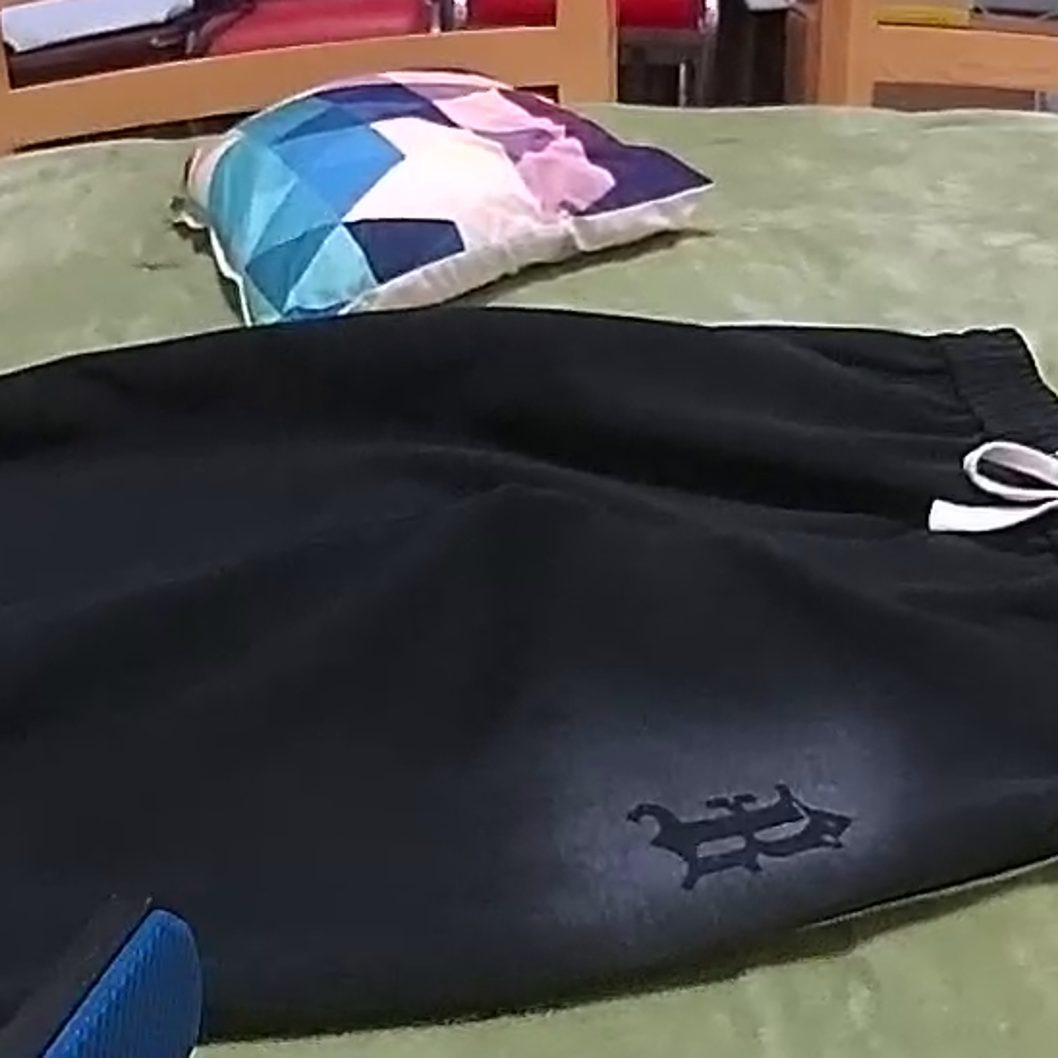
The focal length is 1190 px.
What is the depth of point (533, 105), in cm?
92.3
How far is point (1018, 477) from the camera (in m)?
0.57
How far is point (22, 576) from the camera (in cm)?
53.7
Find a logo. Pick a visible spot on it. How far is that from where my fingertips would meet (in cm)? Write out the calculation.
Where the fingertips would meet: pixel (714, 897), depth ~ 12.9 cm
Logo: pixel (740, 831), depth ~ 41.1 cm
Ahead = object depth - fingertip depth = 41.1 - 12.9 = 28.2 cm
Right of the fingertips ~ 1.2 cm
Down from the fingertips ~ 5.5 cm
Total distance = sqrt(ahead**2 + right**2 + down**2) = sqrt(28.2**2 + 1.2**2 + 5.5**2) = 28.8 cm
